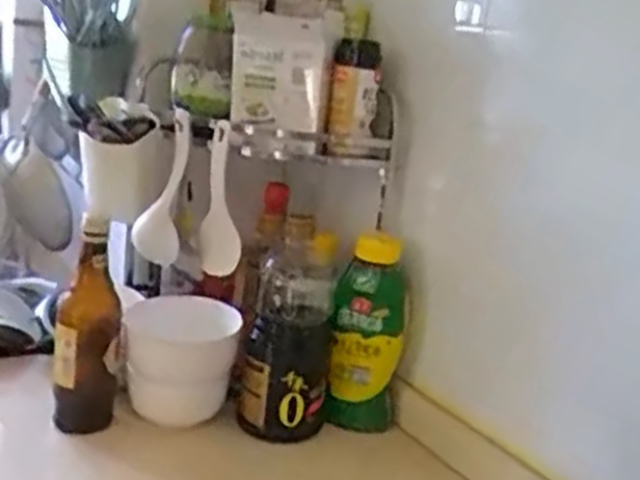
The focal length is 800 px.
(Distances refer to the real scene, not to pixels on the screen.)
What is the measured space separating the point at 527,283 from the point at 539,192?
0.199m

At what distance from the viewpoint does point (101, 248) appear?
2.889 ft

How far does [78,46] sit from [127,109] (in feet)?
0.394

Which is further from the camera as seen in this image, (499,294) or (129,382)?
(499,294)

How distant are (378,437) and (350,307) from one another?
167 mm

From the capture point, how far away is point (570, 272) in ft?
3.473

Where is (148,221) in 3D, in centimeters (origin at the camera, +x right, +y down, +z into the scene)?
(-20.6, -2.2, 97.1)

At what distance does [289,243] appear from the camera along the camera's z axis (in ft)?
3.136

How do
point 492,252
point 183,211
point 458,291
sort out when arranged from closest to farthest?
1. point 183,211
2. point 492,252
3. point 458,291

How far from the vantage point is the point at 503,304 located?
1243mm

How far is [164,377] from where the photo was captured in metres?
0.930

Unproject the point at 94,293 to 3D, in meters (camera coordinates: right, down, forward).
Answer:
(-0.254, 0.060, 0.916)

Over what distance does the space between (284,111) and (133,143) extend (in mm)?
190

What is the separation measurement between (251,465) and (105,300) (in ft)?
0.821

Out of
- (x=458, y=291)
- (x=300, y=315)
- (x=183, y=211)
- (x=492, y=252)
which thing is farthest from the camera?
(x=458, y=291)

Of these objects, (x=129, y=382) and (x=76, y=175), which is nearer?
(x=129, y=382)

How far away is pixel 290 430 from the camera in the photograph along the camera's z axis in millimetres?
934

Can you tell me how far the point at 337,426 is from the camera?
0.981 metres

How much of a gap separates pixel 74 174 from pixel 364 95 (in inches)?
22.26

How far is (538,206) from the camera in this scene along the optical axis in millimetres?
1042

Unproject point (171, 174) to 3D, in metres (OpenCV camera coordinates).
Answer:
(-0.180, -0.080, 0.987)

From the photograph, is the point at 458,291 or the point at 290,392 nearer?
the point at 290,392

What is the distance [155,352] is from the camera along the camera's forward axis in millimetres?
933
